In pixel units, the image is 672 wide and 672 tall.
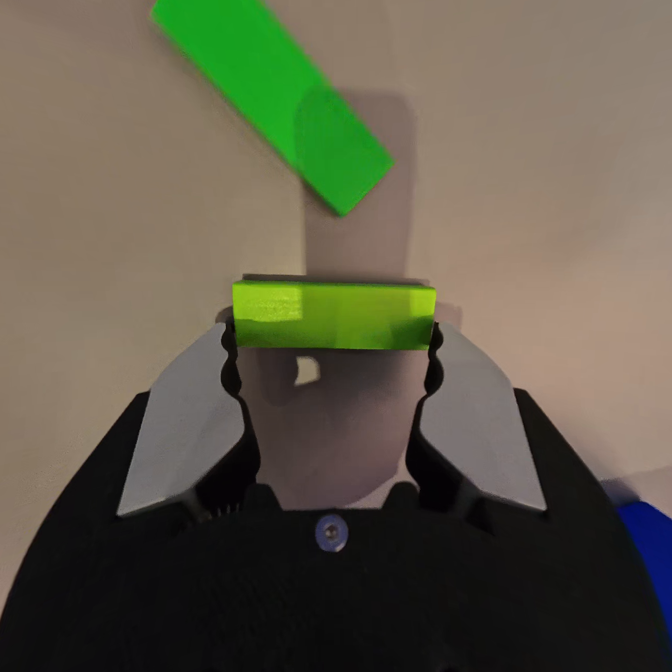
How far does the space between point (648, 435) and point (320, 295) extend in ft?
0.714

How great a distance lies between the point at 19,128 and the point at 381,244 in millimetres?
155

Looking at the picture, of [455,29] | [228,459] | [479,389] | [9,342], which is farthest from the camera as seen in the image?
[9,342]

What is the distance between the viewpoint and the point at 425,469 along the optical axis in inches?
2.78

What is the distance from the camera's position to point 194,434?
0.239ft

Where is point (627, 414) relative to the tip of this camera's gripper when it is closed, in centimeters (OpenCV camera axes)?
(17.4, 5.3, 2.1)

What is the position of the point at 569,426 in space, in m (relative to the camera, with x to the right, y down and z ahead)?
(0.139, 0.054, 0.167)

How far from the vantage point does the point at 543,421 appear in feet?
0.251

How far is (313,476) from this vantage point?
170 mm

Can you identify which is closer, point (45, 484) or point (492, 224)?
point (492, 224)

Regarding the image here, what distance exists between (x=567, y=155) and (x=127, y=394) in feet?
0.790

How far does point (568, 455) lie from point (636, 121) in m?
0.152

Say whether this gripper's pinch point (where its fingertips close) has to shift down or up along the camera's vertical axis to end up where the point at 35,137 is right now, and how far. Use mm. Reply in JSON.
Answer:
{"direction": "up", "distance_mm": 74}

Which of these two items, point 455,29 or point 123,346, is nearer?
point 455,29

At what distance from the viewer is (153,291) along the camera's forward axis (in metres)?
0.134

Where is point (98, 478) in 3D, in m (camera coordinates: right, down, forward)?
(-0.053, 0.032, 0.063)

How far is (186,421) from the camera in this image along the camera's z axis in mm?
76

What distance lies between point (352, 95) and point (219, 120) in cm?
5.5

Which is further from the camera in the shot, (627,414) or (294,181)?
(627,414)

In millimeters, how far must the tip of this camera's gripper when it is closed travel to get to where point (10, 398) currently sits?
172

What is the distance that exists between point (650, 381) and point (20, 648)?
25.6cm

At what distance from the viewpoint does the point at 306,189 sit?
0.124 m

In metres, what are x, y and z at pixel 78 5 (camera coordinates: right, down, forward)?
(-0.094, -0.121, 0.103)

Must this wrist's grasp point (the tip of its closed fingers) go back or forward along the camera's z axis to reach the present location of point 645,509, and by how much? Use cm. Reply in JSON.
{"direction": "forward", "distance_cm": 3.5}

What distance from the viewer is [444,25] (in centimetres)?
10.9

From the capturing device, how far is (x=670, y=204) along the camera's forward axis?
0.434 feet

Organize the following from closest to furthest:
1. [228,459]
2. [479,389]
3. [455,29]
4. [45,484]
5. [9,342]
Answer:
[228,459], [479,389], [455,29], [9,342], [45,484]
